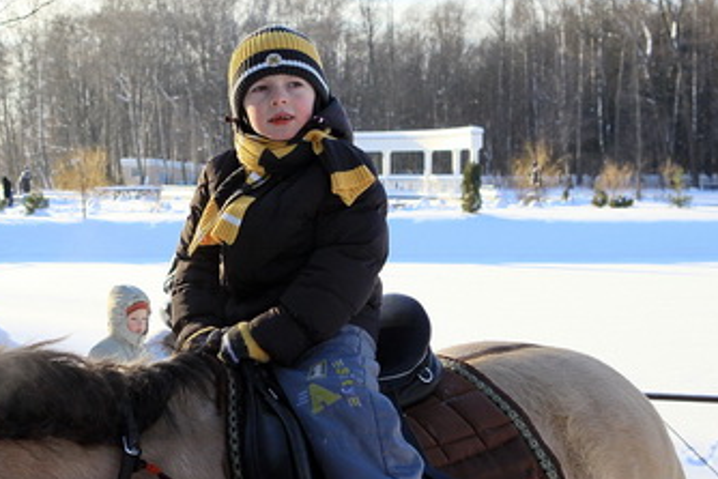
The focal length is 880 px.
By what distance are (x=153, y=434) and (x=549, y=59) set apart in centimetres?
5647

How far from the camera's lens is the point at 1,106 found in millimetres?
59669

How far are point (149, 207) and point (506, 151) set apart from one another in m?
32.0

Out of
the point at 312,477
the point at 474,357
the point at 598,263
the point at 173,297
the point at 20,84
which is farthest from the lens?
the point at 20,84

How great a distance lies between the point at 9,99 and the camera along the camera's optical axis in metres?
58.7

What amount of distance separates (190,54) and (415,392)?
2205 inches

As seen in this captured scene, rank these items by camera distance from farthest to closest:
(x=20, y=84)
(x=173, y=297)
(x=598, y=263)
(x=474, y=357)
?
(x=20, y=84) → (x=598, y=263) → (x=474, y=357) → (x=173, y=297)

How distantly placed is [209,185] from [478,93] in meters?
57.9

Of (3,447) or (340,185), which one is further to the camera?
(340,185)

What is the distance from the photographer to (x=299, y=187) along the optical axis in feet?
8.07

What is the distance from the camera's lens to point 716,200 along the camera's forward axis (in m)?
39.0

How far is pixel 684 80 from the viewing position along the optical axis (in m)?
51.8

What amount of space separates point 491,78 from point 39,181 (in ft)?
97.7

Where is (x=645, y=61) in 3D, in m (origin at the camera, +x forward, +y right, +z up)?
(51.44, 16.07, 10.10)

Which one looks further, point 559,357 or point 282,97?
point 559,357

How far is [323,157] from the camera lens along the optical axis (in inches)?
97.7

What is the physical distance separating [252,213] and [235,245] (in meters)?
0.11

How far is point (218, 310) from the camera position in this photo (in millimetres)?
2659

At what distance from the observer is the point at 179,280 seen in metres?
2.69

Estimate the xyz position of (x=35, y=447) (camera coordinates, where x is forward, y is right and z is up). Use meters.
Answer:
(1.80, -0.67, -0.44)

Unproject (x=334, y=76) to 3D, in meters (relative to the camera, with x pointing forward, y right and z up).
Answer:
(58.02, -1.66, 10.76)

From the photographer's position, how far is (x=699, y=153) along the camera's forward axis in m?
50.8
